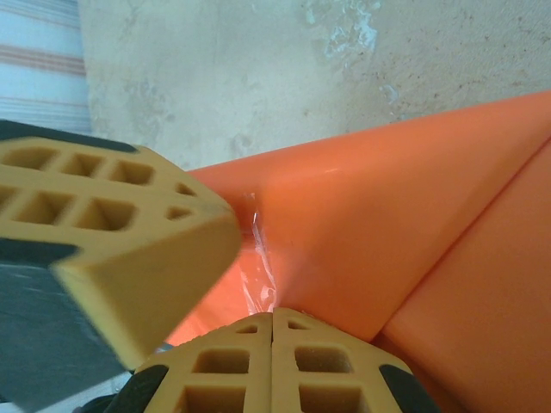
Prompt: What's the depth of the spot at pixel (498, 289) in this frame (centimetres)? Write numbers in words.
Response: six centimetres

Prompt: In terms of depth, which comes first from the camera: the spot at pixel (262, 101) or the spot at pixel (27, 397)?
Response: the spot at pixel (27, 397)

Prompt: For my depth test, please say which of the spot at pixel (306, 369) and the spot at pixel (387, 18) is the farther object.
Response: the spot at pixel (387, 18)

Prompt: Which one is deeper in the image, the spot at pixel (34, 36) or the spot at pixel (352, 377)?
Response: the spot at pixel (34, 36)

Prompt: Please give distance of the spot at pixel (352, 377) from the spot at pixel (498, 289). [centimetres] Write numbers in words.
Response: three centimetres

Prompt: Roughly how far is the spot at pixel (262, 101) from the spot at pixel (27, 397) in the actual scene (centimetres)? Write numbers in words.
Response: twenty-seven centimetres

